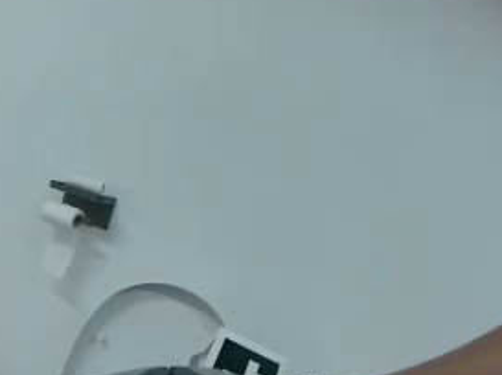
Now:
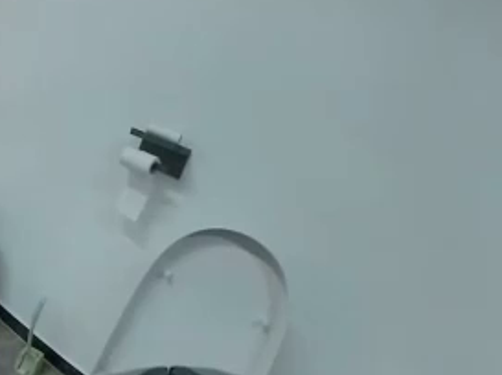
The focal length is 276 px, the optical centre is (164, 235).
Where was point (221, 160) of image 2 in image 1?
[148, 207]
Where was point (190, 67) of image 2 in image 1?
[109, 113]
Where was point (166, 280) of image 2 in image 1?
[100, 343]
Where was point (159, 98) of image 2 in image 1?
[79, 147]
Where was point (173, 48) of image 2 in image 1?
[92, 95]
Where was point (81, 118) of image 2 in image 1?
[3, 172]
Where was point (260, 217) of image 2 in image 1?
[194, 262]
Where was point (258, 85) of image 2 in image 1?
[179, 126]
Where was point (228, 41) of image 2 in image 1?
[146, 83]
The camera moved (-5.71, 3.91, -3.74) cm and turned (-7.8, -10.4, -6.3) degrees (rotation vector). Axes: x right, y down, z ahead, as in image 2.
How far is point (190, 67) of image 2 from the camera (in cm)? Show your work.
In image 1: (109, 113)
Lens distortion: too large to triangulate
Estimated depth ≈ 76.1 cm
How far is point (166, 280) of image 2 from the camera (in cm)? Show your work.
In image 1: (100, 343)
Lens distortion: too large to triangulate
Estimated depth ≈ 66.4 cm
